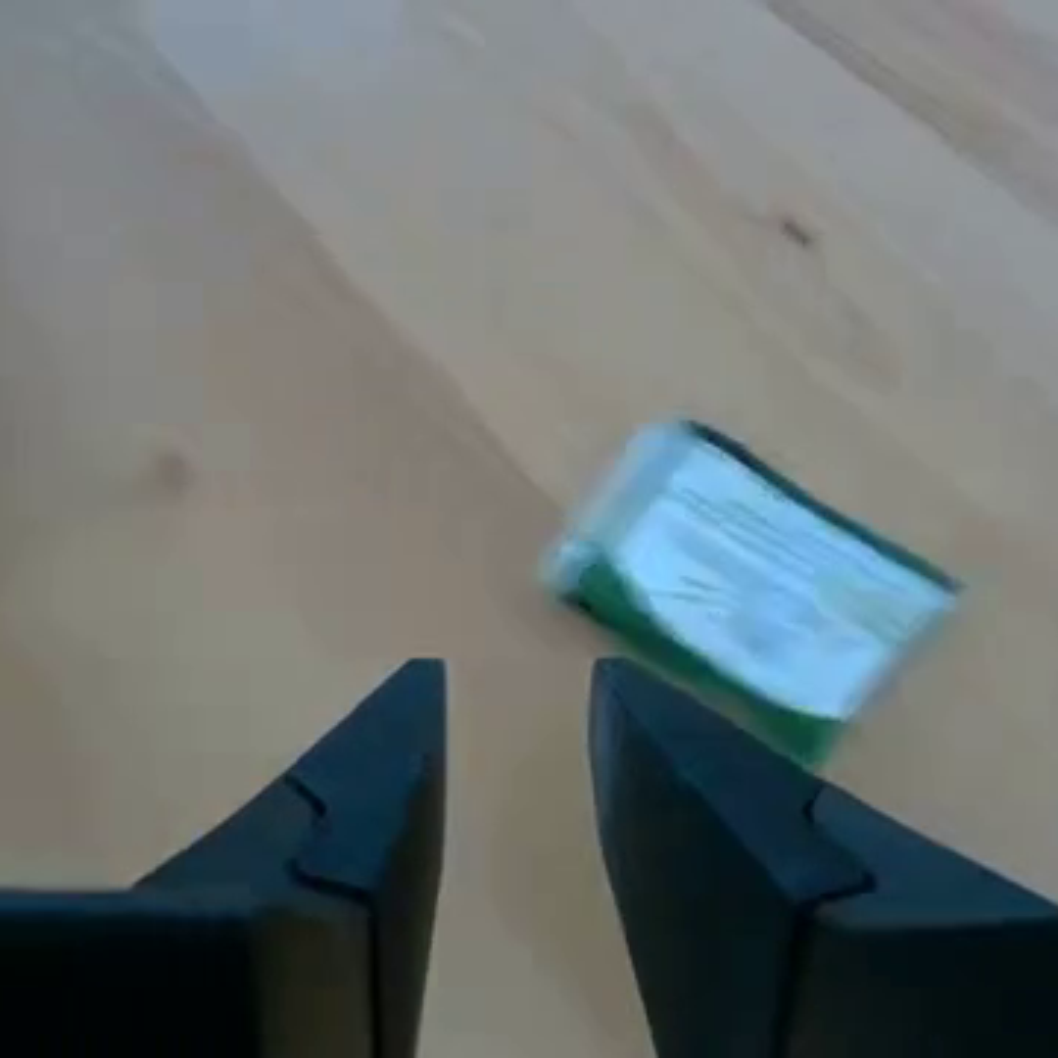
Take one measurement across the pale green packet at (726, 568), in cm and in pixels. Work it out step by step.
Physical size ≈ 5.3 cm
Opposite edges: (603, 483), (883, 677)
Apparent size = √((883 - 603)² + (677 - 483)²) = 341 px
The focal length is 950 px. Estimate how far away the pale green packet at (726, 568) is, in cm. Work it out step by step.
Depth = focal length × physical size / apparent size = 950 × 5.3 / 341 = 14.8 cm
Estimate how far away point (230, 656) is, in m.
0.17
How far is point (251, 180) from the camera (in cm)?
20.0
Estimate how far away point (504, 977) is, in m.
0.15
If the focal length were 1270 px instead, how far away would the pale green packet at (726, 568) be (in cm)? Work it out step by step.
Depth = focal length × physical size / apparent size = 1270 × 5.3 / 341 = 19.7 cm
